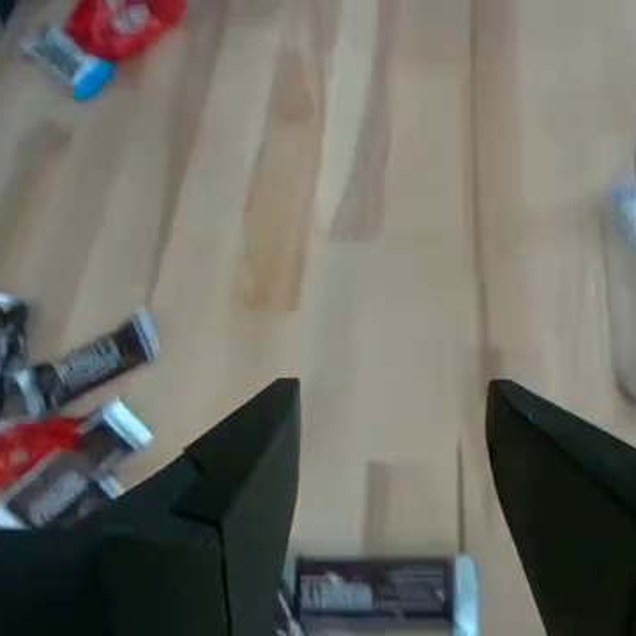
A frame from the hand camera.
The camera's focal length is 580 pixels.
Determine the axial distance between the fingertips and the black-and-silver bar at column 375, row 589. Measure in inches. Return JSON.
=> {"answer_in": 3.6}
What move in the plane at right angles to the fingers makes the tool tip face the black-and-silver bar at column 375, row 589 head-on? Measure in inches. Return JSON. Positive means right and up.
=> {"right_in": -0.1, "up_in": -5.5}
